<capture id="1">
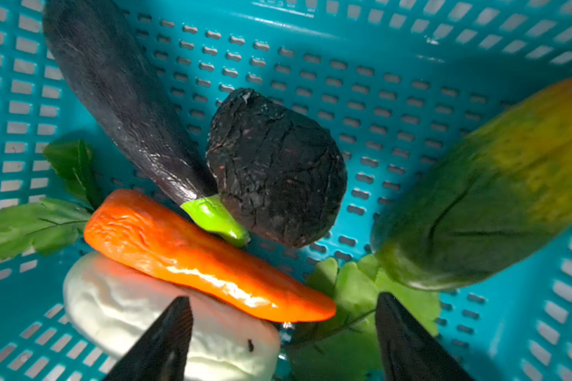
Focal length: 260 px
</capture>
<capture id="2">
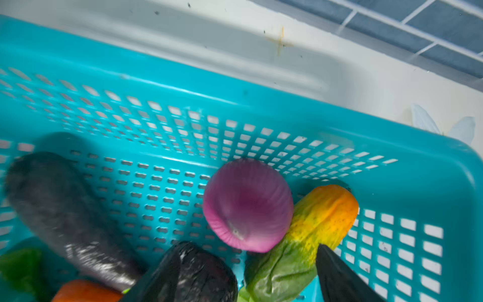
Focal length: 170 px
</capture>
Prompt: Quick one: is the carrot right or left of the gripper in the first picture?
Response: left

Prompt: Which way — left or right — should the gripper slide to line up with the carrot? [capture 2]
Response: left

